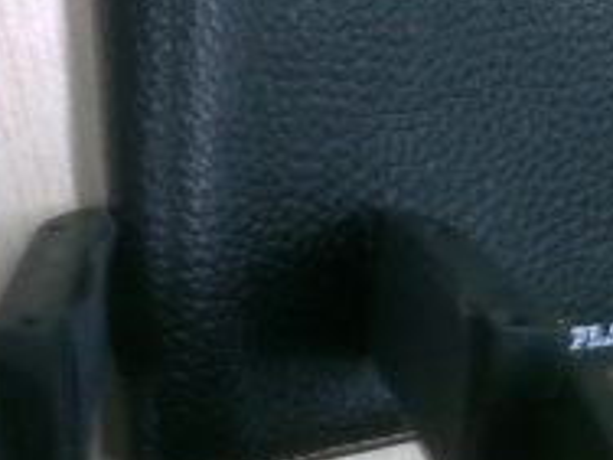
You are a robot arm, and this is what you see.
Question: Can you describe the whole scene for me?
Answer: A black item with a pebbled, leather-like surface fills most of the view, lying on a pale surface with a light wood look. Two dark, blurry gripper fingers reach in from the bottom, one beside the item's left edge and the other over its face. Part of some small white lettering shows at the right edge.

Question: Give the 3D distance separating the wallet at (415, 70) and the surface at (405, 236). Roughly is fine.
Answer: 26 millimetres

Question: Measure how far the surface at (523, 435) and the surface at (21, 27) are from each other. Roughly is fine.
Answer: 86 millimetres

Question: farther from camera: the surface at (523, 435) or the surface at (27, 233)?
Answer: the surface at (27, 233)

Question: Give me the depth of the wallet at (415, 70). Roughly is fine.
Answer: 103 millimetres

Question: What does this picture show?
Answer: It shows a close-up of a black, leather-textured item, possibly a wallet, on a pale surface with dark gripper fingers around its left edge.

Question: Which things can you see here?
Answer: A black leather-like item, two dark gripper fingers, and a pale surface.

